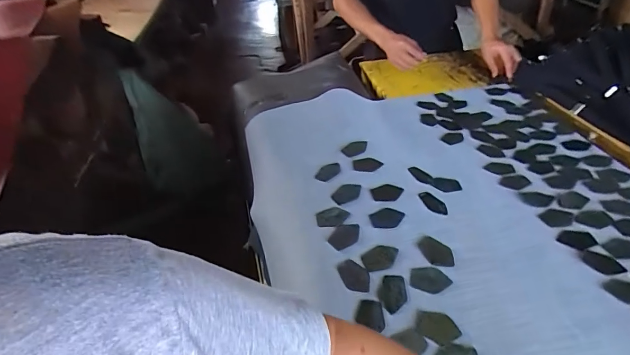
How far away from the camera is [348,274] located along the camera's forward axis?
22.27 inches

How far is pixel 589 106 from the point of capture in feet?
2.98

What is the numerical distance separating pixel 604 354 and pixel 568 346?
39 mm

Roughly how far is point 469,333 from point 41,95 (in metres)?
1.22

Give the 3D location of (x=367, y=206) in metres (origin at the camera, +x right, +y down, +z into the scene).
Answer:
(0.088, 0.049, 0.644)

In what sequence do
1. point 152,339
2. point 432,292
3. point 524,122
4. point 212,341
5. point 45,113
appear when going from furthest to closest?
point 45,113, point 524,122, point 432,292, point 212,341, point 152,339

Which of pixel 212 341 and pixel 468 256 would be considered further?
pixel 468 256

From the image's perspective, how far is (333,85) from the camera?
3.242 feet

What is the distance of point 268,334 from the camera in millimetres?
242

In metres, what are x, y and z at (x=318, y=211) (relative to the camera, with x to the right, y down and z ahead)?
(0.006, 0.058, 0.652)

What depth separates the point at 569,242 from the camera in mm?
597

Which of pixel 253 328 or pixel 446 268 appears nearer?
pixel 253 328

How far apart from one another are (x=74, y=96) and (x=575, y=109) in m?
1.48

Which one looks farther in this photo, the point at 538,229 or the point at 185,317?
the point at 538,229

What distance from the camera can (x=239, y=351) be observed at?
213mm

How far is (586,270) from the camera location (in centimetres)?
55.4

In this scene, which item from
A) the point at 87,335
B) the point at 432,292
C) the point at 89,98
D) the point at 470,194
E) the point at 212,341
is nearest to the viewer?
the point at 87,335

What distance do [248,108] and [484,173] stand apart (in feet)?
2.04

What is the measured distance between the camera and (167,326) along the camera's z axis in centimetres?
17.0

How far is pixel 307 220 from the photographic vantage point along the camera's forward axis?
0.65m

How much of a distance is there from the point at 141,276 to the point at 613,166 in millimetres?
869

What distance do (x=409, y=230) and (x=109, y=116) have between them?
1.41 meters

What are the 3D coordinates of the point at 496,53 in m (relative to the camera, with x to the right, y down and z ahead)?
(0.513, -0.350, 1.090)
